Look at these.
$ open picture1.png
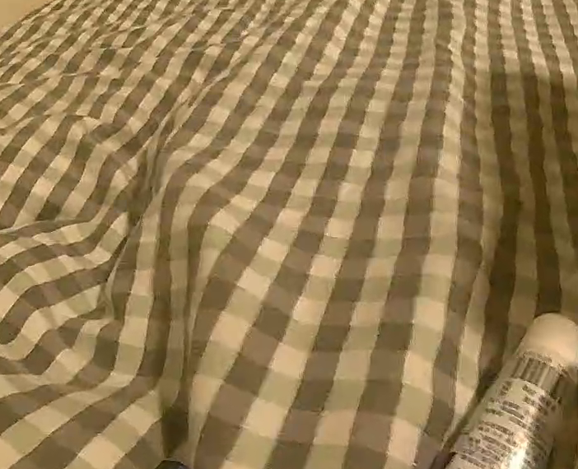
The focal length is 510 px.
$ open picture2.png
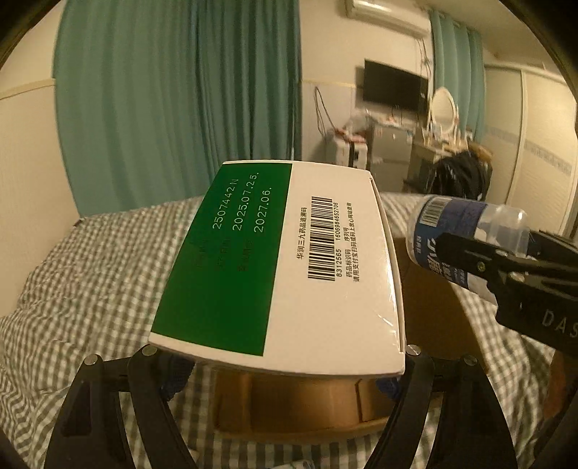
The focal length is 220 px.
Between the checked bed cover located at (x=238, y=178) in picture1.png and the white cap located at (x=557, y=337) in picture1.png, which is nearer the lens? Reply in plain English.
The white cap is the nearer one.

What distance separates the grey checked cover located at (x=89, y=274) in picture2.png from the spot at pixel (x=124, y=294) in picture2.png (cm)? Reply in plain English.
My estimate is 12.8 cm.

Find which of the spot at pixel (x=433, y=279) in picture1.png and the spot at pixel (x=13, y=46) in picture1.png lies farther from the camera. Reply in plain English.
That's the spot at pixel (x=13, y=46) in picture1.png.

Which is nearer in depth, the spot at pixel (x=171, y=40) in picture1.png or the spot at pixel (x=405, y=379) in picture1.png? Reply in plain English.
Pretty sure it's the spot at pixel (x=405, y=379) in picture1.png.

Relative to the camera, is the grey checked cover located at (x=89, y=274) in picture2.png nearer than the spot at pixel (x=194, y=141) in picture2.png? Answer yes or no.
Yes

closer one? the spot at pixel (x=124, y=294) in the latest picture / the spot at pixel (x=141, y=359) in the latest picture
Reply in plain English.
Pretty sure it's the spot at pixel (x=141, y=359) in the latest picture.

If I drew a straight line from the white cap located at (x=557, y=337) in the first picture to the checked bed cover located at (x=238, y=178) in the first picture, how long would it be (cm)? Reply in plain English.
Just about 13.2 cm.

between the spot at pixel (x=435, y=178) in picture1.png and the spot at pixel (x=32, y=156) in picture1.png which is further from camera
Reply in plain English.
the spot at pixel (x=32, y=156) in picture1.png

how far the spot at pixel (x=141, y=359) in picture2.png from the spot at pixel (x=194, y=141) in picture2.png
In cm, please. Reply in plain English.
Straight line: 196.4 cm.

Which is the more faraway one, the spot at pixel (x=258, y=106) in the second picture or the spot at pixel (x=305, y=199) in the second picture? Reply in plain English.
The spot at pixel (x=258, y=106) in the second picture, I'd say.

